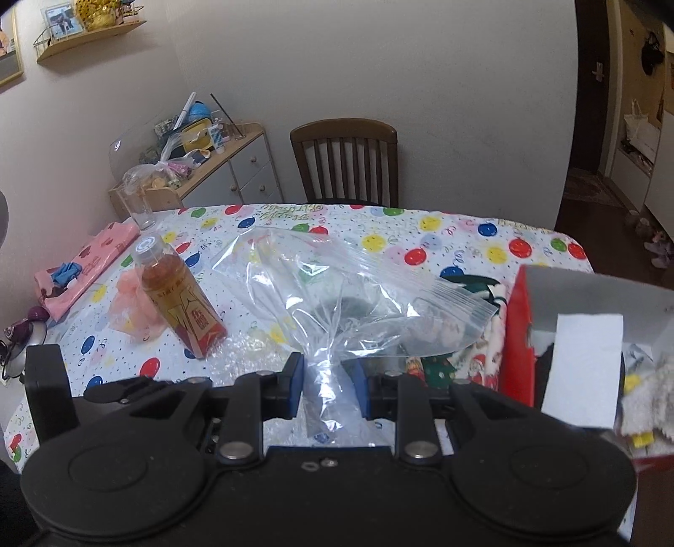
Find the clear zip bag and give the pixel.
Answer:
(350, 295)

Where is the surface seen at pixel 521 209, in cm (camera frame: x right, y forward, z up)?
(82.2, 114.1, 33.7)

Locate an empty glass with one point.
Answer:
(139, 206)

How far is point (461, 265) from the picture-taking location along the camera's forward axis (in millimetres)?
464

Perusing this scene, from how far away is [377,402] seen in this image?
9.3cm

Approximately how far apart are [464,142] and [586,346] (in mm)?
1032

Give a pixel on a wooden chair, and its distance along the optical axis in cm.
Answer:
[346,160], 121.4 cm

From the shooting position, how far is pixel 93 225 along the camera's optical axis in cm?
83.3

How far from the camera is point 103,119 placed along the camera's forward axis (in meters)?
0.772

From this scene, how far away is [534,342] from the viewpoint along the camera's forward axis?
340 mm

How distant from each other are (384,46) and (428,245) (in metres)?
0.860

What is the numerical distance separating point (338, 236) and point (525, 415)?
1.716ft

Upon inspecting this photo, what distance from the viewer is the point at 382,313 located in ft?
0.492

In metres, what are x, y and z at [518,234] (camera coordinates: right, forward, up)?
(0.343, 0.493, 0.098)

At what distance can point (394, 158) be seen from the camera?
1.060m

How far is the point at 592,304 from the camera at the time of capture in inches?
11.37

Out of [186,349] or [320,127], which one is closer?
[186,349]

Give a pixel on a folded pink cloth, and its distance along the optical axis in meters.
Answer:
(84, 265), 0.702 meters

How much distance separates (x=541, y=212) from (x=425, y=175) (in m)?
0.548

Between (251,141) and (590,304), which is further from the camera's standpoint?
(251,141)

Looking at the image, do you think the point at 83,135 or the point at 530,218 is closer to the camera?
the point at 83,135
